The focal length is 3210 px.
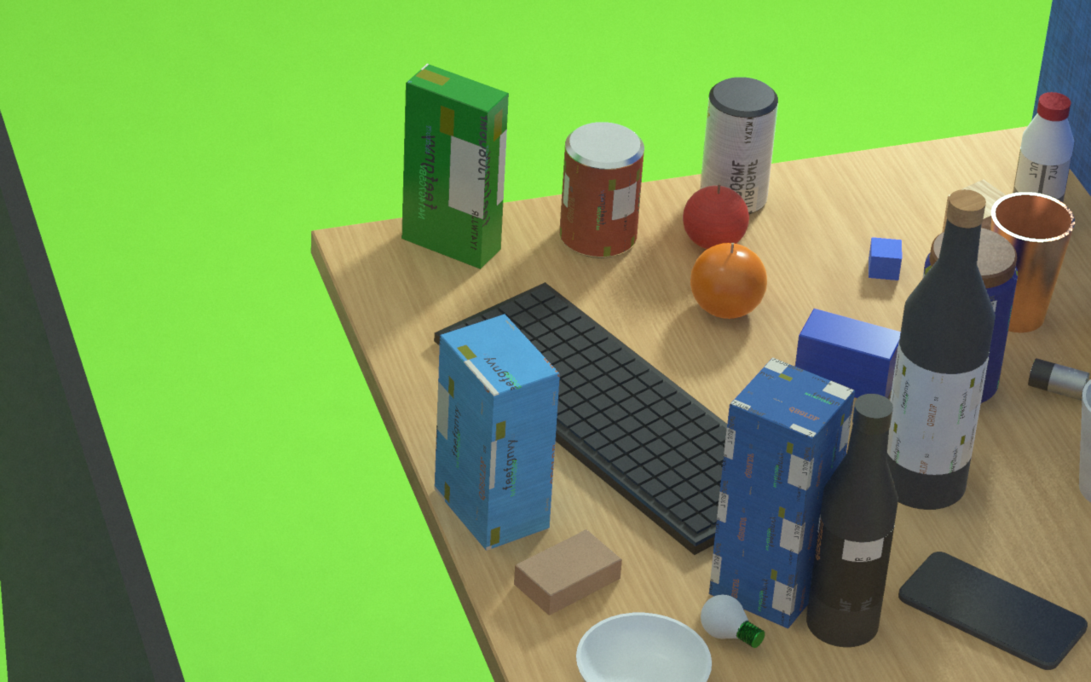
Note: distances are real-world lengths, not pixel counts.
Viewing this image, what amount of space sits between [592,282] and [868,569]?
0.531 metres

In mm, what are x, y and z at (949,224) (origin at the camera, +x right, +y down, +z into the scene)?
(330, -95, 2617)

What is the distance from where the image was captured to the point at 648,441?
279.4 cm

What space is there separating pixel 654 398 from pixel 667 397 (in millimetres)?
14

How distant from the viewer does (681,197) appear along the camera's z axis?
3113mm

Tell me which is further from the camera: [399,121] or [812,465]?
[399,121]

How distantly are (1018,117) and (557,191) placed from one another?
72.5 centimetres

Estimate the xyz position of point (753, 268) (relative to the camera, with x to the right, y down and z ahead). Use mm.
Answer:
(189, -66, 2930)

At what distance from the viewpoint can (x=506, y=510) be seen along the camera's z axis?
2.681m

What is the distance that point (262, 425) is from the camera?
4113mm

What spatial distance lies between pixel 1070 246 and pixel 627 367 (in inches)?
19.28

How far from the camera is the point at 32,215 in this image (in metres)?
2.648

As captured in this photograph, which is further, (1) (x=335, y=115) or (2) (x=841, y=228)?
(1) (x=335, y=115)

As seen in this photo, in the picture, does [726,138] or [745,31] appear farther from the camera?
[745,31]

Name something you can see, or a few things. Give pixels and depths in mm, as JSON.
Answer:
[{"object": "keyboard", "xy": [624, 416], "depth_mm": 2819}, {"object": "bottle", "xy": [855, 533], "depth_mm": 2550}]

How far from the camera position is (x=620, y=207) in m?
2.992

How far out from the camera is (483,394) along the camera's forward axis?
102.72 inches

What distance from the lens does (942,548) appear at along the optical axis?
272.8 centimetres
